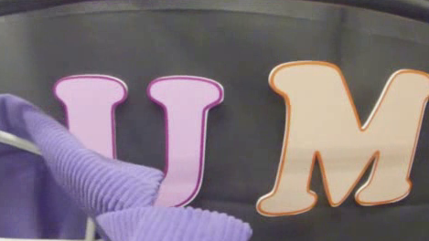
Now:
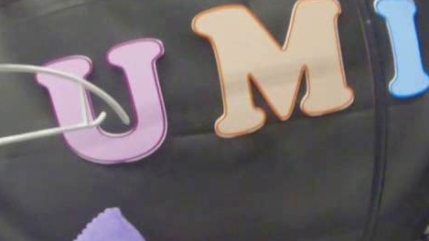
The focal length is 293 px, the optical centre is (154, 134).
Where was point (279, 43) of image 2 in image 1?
[360, 120]
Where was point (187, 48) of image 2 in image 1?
[250, 100]
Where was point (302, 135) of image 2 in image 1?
[342, 223]
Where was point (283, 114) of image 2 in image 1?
[335, 201]
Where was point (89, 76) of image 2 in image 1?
[119, 105]
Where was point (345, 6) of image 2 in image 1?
out of view
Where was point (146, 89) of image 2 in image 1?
[188, 141]
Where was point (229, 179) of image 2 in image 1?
out of view
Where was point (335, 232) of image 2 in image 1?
out of view
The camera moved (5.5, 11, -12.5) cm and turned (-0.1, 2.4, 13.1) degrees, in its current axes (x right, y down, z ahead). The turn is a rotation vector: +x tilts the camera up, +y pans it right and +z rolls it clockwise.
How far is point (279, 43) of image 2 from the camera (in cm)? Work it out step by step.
Same point in image 1: (360, 120)
Lens distortion: too large to triangulate
Depth ~ 54.4 cm
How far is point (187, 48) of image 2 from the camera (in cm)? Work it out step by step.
Same point in image 1: (250, 100)
Lens distortion: too large to triangulate
Depth ~ 58.9 cm
